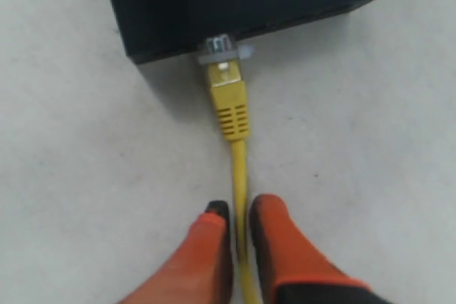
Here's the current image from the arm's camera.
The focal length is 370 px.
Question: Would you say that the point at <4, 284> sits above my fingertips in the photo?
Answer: No.

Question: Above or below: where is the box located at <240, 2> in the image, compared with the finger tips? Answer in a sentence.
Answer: The box located at <240, 2> appears above the finger tips in the image.

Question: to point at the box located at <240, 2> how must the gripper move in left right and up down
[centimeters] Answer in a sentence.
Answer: The alignment correction needed for the box located at <240, 2> in the end effector's frame is 0.1 cm to the left and 7.0 cm up.

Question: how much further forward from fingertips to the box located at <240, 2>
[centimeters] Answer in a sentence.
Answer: The forward distance from the fingertips along the tool axis to the box located at <240, 2> is 1.0 cm.

